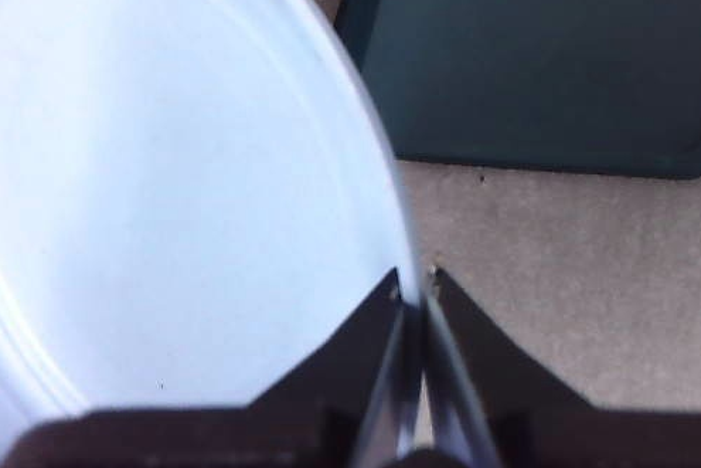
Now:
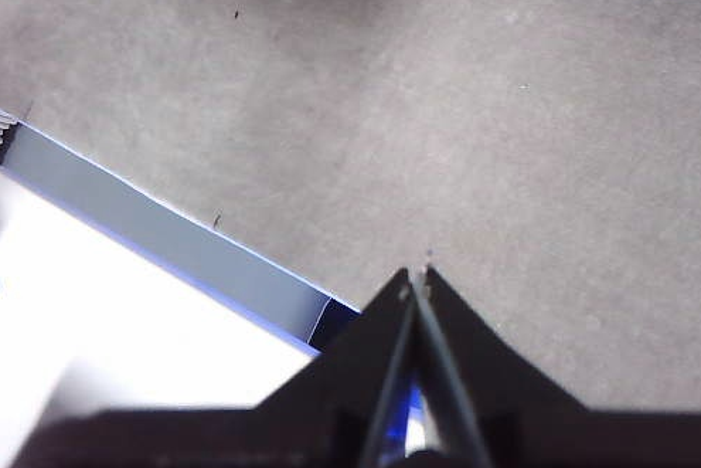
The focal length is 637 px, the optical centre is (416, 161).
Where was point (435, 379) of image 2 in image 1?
on the gripper
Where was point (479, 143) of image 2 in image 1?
hidden
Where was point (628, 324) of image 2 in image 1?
out of view
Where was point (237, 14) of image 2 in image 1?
hidden
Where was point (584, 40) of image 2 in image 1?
[428, 237]
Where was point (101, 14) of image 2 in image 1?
out of view
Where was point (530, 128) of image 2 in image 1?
hidden
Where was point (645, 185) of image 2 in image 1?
hidden
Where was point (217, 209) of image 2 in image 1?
out of view
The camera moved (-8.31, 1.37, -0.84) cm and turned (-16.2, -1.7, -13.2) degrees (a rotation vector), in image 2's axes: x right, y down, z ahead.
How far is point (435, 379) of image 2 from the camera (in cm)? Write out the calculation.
In image 1: it moves with the camera, so can't triangulate
Estimated depth ~ 10.2 cm
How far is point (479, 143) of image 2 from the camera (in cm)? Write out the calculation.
In image 1: hidden, so can't triangulate
Estimated depth ~ 40.6 cm
